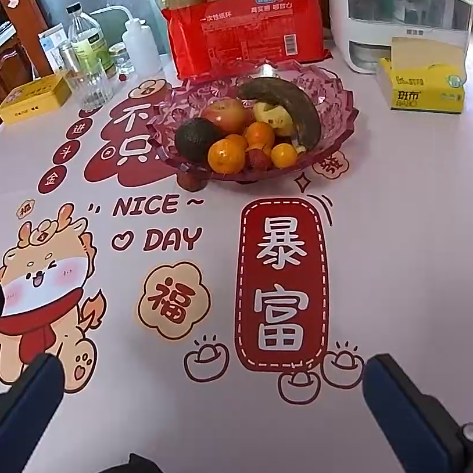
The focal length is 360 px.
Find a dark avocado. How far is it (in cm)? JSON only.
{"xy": [197, 138], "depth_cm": 39.7}
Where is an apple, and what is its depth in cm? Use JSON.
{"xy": [226, 114], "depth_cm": 45.0}
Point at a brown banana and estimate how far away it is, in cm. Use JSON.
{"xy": [290, 108], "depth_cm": 40.8}
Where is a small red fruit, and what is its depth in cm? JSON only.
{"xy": [257, 160], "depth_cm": 38.5}
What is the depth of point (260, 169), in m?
0.392
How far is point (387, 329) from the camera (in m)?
0.314
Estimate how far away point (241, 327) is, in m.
0.347
